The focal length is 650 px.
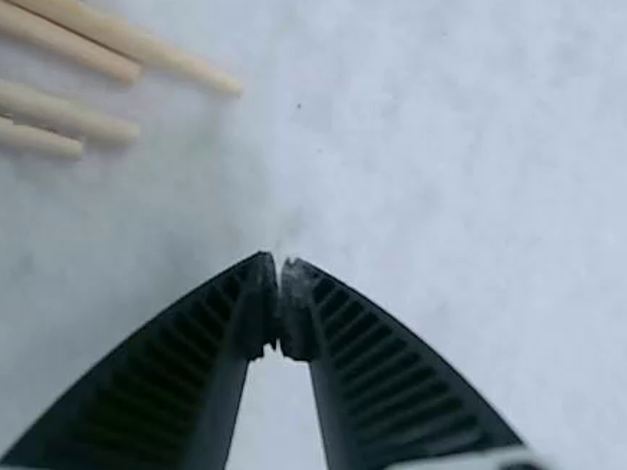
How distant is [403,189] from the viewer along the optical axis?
156 millimetres

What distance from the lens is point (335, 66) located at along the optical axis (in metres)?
0.151

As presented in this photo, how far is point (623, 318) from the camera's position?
6.69 inches

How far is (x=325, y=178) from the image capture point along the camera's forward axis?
6.01 inches

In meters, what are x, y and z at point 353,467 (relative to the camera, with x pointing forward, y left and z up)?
(0.090, -0.005, -0.032)

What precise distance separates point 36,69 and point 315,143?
6.2 centimetres

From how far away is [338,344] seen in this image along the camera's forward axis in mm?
109

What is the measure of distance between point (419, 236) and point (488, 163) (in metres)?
0.025

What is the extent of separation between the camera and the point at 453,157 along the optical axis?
0.517 feet

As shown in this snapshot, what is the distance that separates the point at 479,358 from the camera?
0.540 ft

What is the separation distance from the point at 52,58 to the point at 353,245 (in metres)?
0.079

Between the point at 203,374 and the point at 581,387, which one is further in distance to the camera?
the point at 581,387

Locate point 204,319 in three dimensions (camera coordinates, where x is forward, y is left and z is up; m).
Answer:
(0.116, 0.019, -0.015)

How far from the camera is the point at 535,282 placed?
0.165 meters

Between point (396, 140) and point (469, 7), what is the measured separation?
0.122ft

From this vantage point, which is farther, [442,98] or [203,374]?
[442,98]

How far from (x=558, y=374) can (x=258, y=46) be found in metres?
0.112

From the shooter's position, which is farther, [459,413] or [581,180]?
[581,180]

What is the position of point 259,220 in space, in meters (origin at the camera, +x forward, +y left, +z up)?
(0.152, 0.013, 0.003)

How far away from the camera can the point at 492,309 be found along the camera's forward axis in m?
0.164
